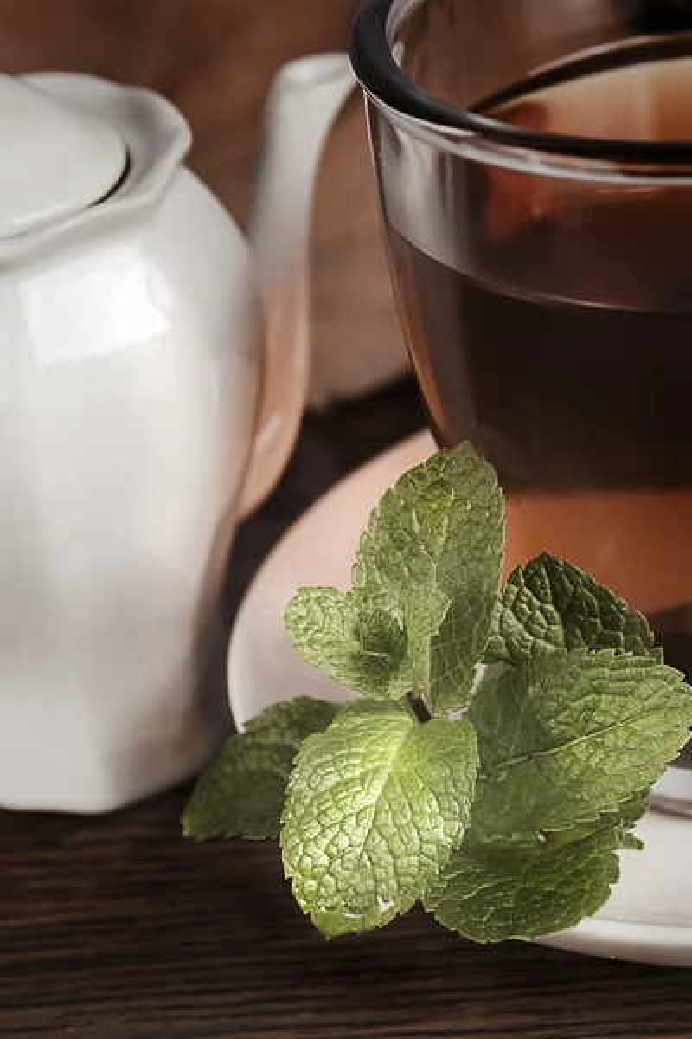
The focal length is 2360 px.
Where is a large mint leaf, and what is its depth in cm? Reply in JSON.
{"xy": [440, 567], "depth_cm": 33.7}
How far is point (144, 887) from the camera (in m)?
0.369
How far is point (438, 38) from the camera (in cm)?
36.2
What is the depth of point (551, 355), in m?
0.331
